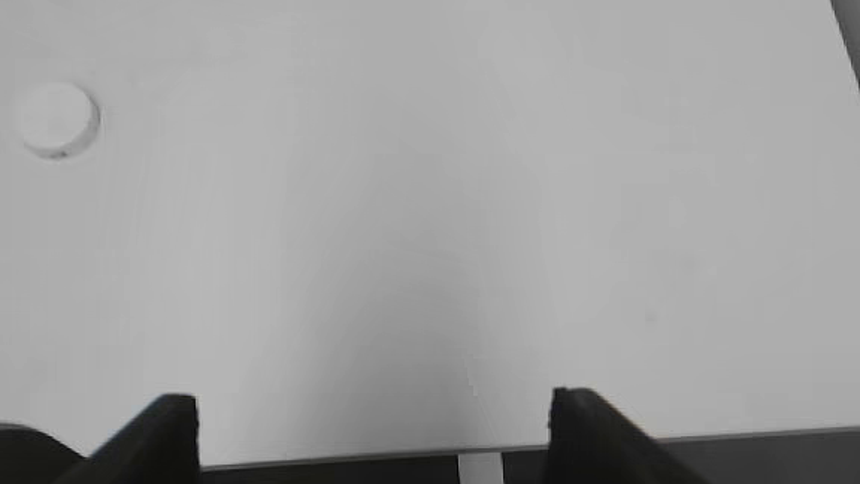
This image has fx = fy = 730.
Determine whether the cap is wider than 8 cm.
No

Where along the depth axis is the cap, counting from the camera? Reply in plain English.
Depth: 35.7 cm.

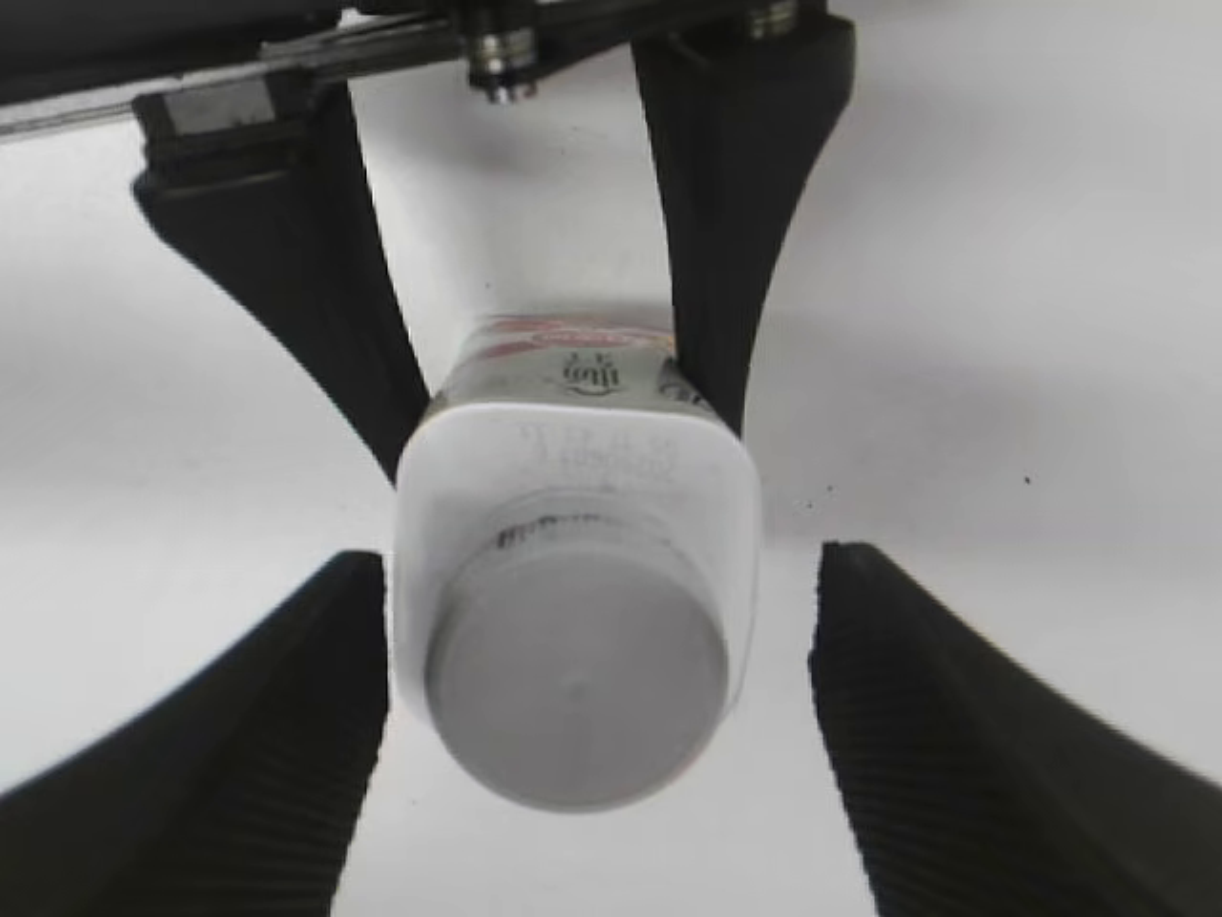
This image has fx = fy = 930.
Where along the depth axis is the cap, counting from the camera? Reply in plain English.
Depth: 11.4 cm.

